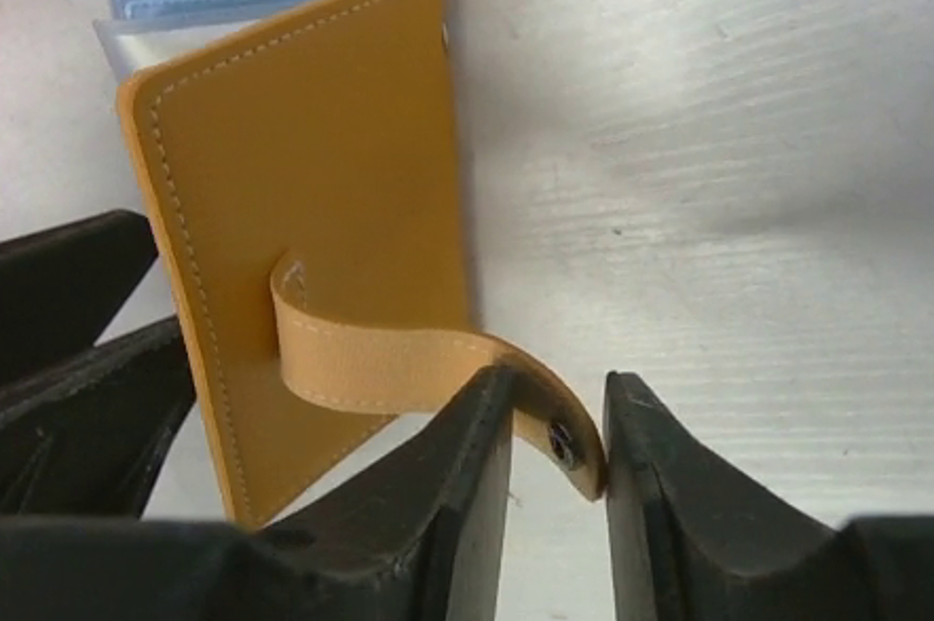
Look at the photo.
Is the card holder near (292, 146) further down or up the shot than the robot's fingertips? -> up
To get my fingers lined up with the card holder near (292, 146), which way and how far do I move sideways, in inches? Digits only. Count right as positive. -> -1.9
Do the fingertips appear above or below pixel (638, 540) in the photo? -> above
